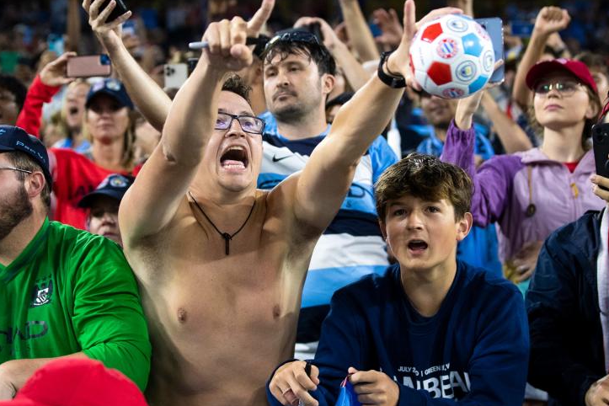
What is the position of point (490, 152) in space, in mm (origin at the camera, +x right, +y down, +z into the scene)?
(1144, -309, 5880)

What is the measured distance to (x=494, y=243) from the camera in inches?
195

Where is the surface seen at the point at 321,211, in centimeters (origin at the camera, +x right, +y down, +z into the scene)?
(6, 3, 336)

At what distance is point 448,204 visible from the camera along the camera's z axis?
11.2 feet

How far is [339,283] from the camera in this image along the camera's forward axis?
4.08m

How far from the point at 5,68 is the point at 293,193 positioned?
675cm

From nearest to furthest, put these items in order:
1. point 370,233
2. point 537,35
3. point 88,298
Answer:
point 88,298, point 370,233, point 537,35

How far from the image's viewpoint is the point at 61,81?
17.7 ft

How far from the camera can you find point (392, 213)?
3.42m

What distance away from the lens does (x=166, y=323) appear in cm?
340

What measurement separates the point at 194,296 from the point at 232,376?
1.05 feet

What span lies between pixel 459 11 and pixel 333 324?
1.18 m

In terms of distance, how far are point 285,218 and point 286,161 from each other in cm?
86

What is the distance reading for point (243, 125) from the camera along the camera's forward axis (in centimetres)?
350

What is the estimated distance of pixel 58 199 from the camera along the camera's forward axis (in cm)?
519

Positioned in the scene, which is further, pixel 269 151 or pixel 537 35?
pixel 537 35

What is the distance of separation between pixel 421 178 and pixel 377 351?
2.07 ft

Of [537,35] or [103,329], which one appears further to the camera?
[537,35]

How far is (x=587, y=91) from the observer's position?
16.0ft

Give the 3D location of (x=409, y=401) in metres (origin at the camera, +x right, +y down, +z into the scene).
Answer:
(0.33, 0.63, 3.03)

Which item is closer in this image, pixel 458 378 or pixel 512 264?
pixel 458 378

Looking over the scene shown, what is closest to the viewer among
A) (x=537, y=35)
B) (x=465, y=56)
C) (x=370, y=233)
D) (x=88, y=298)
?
(x=465, y=56)

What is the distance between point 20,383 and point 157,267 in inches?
25.9
